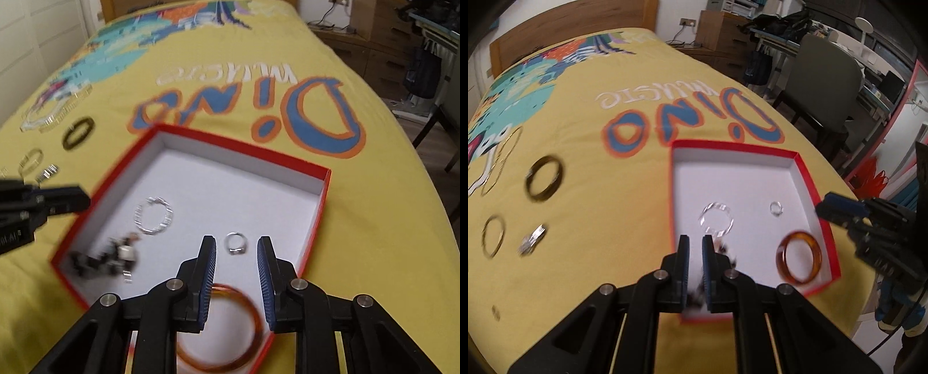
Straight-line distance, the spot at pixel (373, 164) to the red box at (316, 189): 10.2 centimetres.
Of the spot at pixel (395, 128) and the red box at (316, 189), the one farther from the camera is the spot at pixel (395, 128).
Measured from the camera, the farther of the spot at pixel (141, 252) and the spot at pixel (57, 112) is the spot at pixel (57, 112).
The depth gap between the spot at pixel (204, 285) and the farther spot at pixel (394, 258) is 8.1 centimetres.
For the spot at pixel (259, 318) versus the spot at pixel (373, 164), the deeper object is the spot at pixel (373, 164).
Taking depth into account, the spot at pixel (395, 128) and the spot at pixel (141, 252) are 41.8 centimetres apart.
